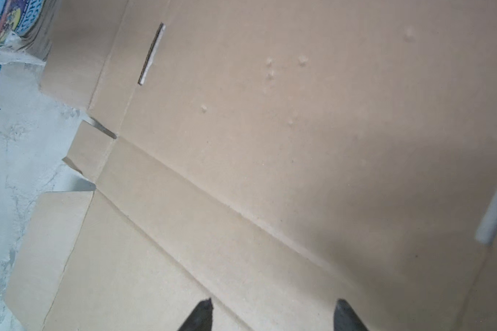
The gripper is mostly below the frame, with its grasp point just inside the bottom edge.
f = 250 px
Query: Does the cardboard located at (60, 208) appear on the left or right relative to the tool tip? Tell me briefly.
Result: Should be left.
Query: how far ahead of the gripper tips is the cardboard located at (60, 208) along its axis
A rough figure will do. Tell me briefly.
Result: About 6 inches along the axis.
